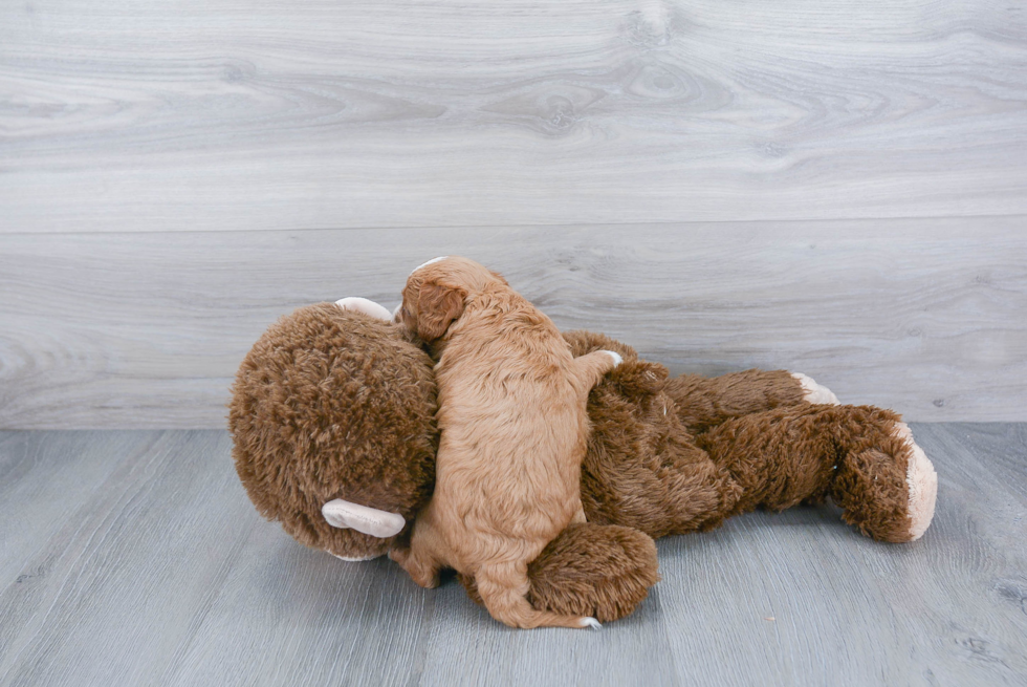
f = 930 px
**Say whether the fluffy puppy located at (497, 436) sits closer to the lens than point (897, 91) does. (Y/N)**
Y

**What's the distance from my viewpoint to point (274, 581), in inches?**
30.0 inches

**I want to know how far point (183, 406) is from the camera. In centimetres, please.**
101.2 centimetres

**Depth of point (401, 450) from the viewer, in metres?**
0.679 metres

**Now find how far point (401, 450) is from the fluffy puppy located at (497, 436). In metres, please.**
0.070 metres

